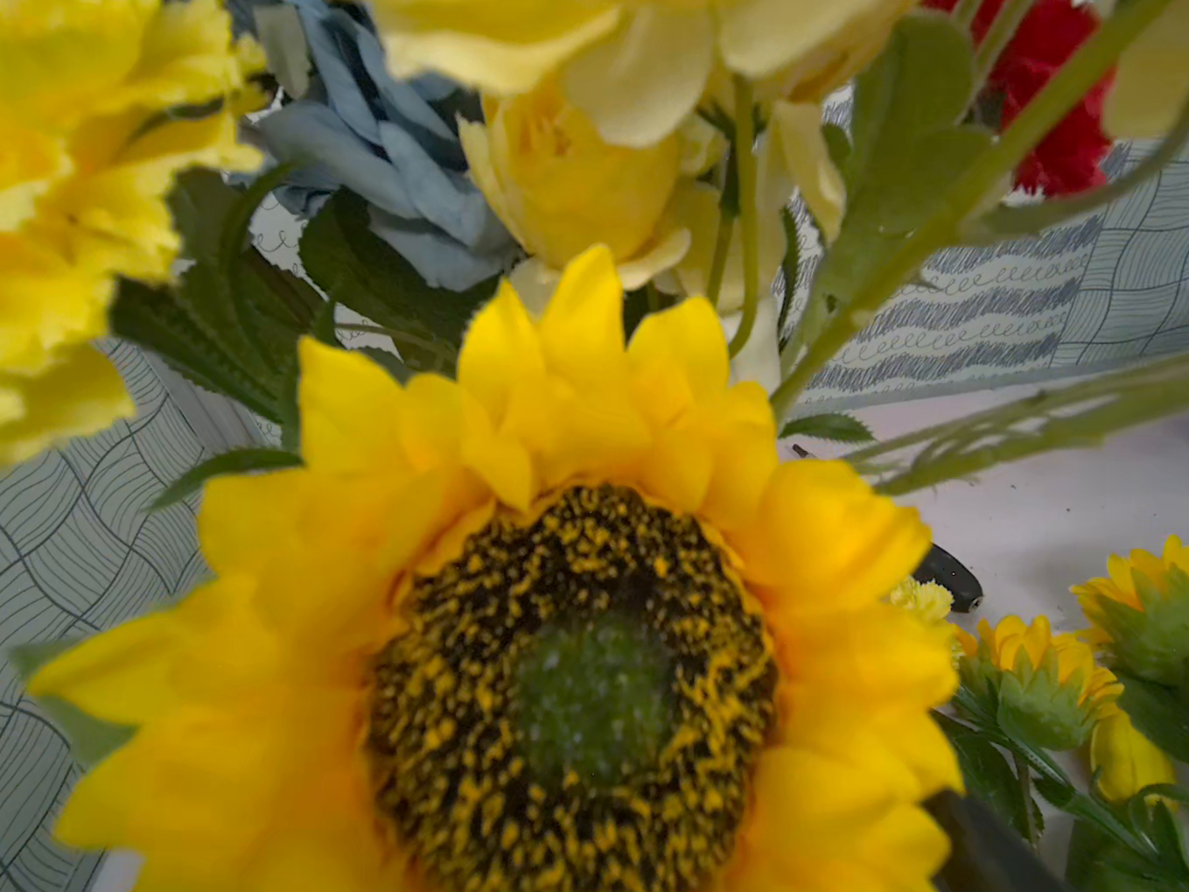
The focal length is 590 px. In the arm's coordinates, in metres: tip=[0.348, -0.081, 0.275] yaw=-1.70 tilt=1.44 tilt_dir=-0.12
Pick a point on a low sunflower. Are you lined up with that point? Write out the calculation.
Low sunflower: at (573, 704)
Going straight down, the gripper lands: below the picture
Gap right in the picture ≈ -0.006 m
Gap up in the picture ≈ -0.011 m (measured in the arm's xy plane; from this camera angle, the point appears above the landing spot)
Picture right, in the arm's axes = (cos(yaw), sin(yaw)) = (cos(-1.70), sin(-1.70)) = (-0.129, -0.992)
Picture up, in the arm's axes = (-sin(yaw), cos(yaw)) = (0.992, -0.129)
Move = gap right × picture right + gap up × picture up = -0.006 × (-0.129, -0.992) + (-0.011) × (0.992, -0.129) = (-0.010, 0.007) m
Goal = tip + move = (0.348, -0.081) + (-0.010, 0.007) = (0.338, -0.074) m
Length of the move = √((-0.010)² + 0.007²) = 0.012 m
Lined up (within 0.02 m)? 0.012 < 0.02, so yes
